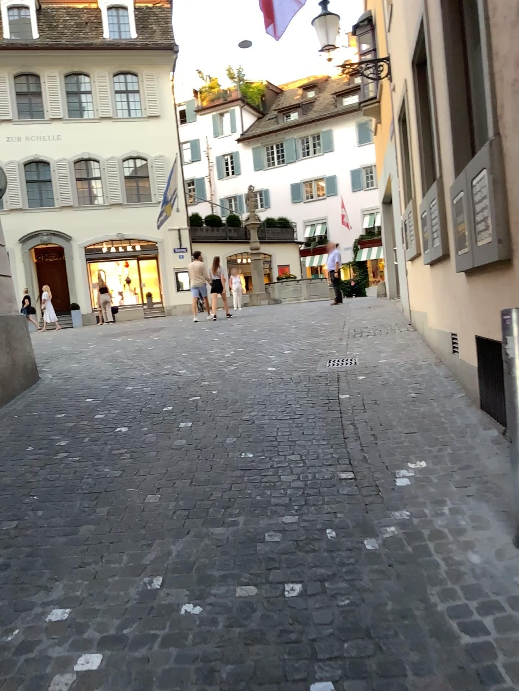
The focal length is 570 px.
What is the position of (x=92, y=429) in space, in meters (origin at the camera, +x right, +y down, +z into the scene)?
(-1.44, 0.79, 4.95)

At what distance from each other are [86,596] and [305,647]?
3.34 ft

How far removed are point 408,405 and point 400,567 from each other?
2.50 m

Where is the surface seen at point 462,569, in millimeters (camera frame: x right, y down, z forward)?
(877, 997, 2467)

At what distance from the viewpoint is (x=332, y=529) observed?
2.94 m

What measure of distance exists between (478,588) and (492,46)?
2.86m

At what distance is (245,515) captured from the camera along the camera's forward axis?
125 inches

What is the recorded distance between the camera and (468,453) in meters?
3.73

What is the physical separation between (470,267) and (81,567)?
316cm

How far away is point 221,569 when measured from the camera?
2.63 metres

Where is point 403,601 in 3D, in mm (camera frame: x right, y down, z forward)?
(577, 1056, 2293)

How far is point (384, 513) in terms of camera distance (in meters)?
3.06

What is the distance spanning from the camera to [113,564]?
2.76 meters

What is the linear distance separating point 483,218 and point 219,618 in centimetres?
283

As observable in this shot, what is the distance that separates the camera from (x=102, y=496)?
357 centimetres

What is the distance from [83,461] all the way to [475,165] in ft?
11.1

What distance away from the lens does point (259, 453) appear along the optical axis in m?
4.09

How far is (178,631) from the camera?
2.21 m
